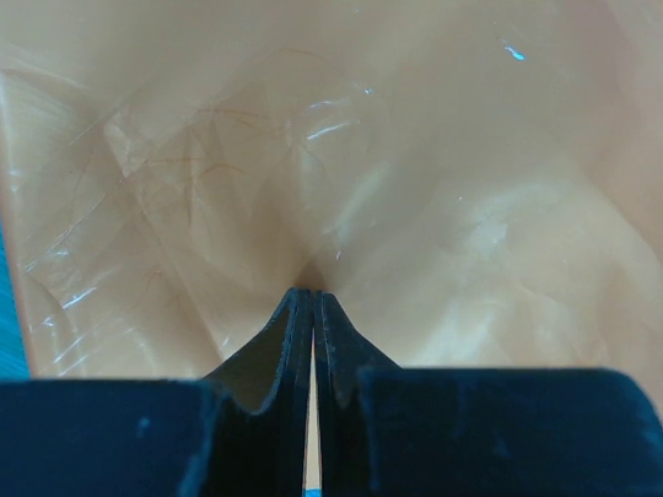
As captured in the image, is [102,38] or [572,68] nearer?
[102,38]

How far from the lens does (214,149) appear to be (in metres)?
0.13

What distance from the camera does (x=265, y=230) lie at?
0.14 meters

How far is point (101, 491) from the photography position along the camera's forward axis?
29mm

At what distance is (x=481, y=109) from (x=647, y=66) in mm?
52

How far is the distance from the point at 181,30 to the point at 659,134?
145 millimetres

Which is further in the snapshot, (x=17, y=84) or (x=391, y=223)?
(x=391, y=223)

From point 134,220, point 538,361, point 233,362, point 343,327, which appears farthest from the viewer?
point 538,361

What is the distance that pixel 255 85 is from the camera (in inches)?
4.98

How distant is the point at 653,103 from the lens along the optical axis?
14.6cm

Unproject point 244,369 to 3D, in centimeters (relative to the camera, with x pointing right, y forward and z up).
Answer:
(-1.5, 8.6, -2.2)

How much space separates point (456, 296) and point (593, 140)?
0.209 ft

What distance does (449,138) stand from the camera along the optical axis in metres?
0.14

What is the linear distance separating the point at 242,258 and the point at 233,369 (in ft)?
0.20

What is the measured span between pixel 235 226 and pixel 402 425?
0.373 ft

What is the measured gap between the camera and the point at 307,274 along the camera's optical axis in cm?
14.8

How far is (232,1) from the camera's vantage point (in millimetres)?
118

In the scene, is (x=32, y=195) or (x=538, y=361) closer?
(x=32, y=195)

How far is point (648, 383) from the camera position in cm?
18.9

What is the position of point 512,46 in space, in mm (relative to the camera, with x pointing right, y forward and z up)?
(50, 132, 56)

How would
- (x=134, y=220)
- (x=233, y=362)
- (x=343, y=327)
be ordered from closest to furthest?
(x=233, y=362) < (x=343, y=327) < (x=134, y=220)

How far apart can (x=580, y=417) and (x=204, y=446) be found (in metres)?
0.03

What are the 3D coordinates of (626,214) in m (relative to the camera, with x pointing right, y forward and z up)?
(0.097, 0.159, 0.011)
